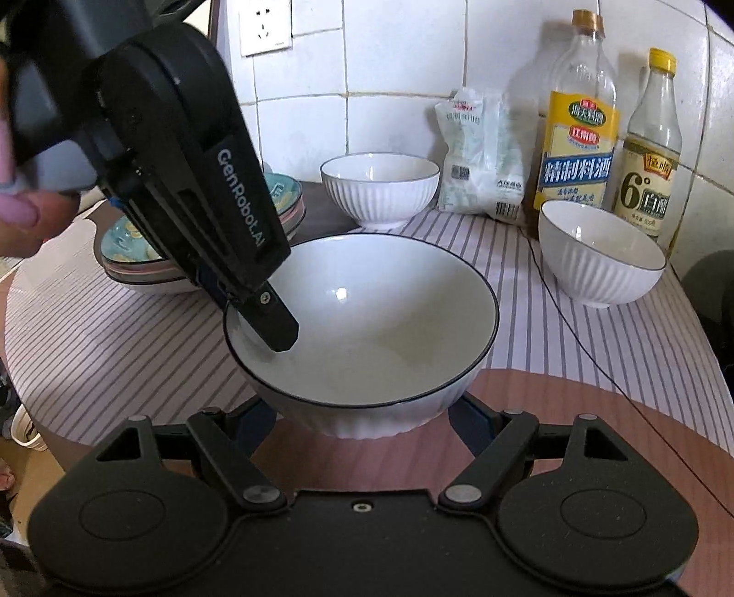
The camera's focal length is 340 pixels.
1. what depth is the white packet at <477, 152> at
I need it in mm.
312
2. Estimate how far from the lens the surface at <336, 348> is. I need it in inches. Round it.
7
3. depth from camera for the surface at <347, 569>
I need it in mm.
40
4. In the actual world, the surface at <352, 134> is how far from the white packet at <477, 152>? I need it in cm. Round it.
17
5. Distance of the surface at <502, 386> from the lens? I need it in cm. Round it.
18
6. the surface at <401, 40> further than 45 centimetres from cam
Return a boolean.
False
